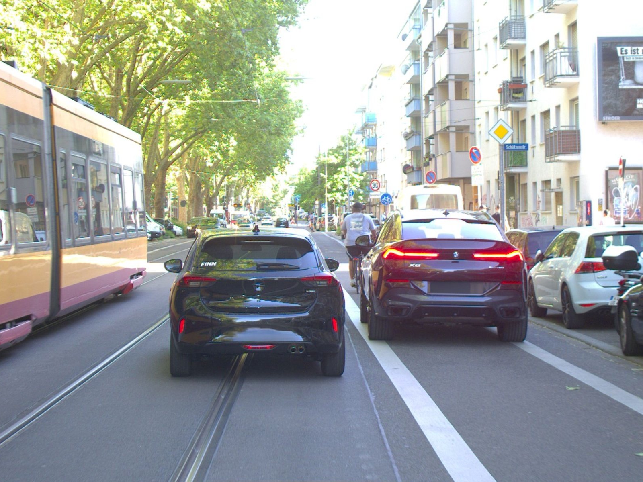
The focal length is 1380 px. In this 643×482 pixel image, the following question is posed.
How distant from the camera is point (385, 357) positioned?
15.6 meters

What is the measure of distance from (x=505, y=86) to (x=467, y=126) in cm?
799

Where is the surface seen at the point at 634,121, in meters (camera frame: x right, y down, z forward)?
(10.41, -3.94, 46.06)

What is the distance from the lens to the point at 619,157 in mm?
46109

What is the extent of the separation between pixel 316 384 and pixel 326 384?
104 millimetres

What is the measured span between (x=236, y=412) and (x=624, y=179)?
36941mm

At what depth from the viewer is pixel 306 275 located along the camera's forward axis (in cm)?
1275

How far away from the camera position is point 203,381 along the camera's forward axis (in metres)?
13.1

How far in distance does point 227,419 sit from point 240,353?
205 centimetres

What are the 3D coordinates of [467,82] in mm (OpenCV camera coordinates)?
(7947, -8538, 75051)

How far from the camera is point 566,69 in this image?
48527mm

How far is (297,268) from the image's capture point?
12756 millimetres

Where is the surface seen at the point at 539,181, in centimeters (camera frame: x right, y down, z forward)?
(931, -252, 5890)

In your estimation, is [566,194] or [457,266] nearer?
[457,266]

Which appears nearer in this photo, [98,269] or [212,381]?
[212,381]

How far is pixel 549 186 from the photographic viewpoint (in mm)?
57773

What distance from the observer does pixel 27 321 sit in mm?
15272

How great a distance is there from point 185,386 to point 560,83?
3892 cm

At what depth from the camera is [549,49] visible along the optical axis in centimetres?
5621

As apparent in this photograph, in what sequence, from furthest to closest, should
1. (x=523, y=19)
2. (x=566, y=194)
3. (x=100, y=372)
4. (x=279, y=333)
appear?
1. (x=523, y=19)
2. (x=566, y=194)
3. (x=100, y=372)
4. (x=279, y=333)

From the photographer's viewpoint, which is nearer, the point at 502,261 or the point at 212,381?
the point at 212,381

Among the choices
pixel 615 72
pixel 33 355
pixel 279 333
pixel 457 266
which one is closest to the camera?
pixel 279 333

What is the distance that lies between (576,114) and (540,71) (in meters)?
7.95
